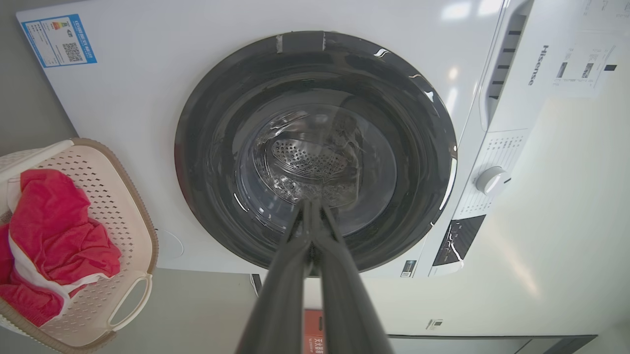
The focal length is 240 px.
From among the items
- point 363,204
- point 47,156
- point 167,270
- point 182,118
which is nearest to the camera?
point 47,156

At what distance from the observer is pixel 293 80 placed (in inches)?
13.70

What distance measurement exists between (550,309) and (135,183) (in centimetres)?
129.7

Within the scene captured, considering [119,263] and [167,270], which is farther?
[167,270]

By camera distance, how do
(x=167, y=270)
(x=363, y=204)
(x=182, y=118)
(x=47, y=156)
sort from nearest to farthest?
(x=47, y=156) < (x=182, y=118) < (x=363, y=204) < (x=167, y=270)

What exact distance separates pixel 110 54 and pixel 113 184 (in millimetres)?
220

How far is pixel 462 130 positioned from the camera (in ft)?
1.265

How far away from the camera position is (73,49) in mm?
362

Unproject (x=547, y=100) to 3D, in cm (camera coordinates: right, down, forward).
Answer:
(39.5, -11.5, 38.9)

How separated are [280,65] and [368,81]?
124mm

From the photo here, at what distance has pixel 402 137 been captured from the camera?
0.379 m

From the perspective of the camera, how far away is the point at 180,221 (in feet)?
1.799

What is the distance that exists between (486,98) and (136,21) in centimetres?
52.6

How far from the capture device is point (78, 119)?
1.399ft

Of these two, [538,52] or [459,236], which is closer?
[538,52]

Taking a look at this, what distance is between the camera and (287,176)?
50.7 cm

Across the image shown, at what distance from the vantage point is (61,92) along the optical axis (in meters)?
0.400

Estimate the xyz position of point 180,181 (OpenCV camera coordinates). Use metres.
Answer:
(-0.250, 0.025, 0.453)

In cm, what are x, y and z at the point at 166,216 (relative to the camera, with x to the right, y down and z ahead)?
(-33.4, 11.0, 54.3)

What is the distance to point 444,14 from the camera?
0.302 m

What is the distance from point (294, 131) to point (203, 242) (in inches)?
14.41

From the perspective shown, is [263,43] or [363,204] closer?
[263,43]

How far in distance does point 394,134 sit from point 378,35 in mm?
147
